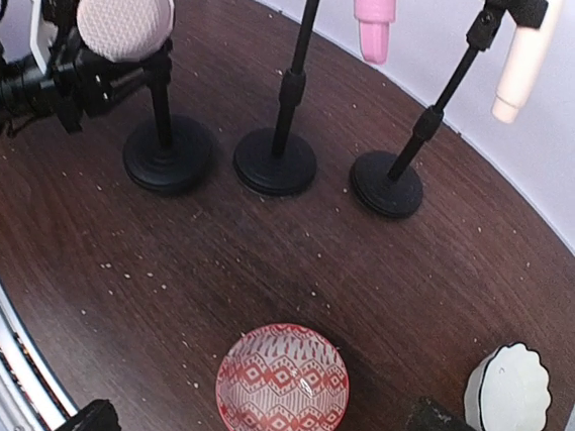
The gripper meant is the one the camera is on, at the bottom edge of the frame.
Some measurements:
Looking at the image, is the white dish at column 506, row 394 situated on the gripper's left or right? Right!
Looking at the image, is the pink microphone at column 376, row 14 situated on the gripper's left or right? Right!
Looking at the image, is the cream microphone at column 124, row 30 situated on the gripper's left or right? Left!
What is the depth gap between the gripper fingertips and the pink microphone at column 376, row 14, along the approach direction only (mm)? Roughly 182 mm.
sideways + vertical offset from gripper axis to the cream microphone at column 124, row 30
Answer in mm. It's 64 mm to the left and 124 mm up in the gripper's frame.
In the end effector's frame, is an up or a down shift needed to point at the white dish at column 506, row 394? To aim directly at the white dish at column 506, row 394, the end effector must shift, in its own frame, down.
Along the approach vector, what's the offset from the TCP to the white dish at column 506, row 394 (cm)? Approx. 16.1 cm.
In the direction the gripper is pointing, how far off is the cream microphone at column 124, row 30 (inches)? Something like 3.9 in.
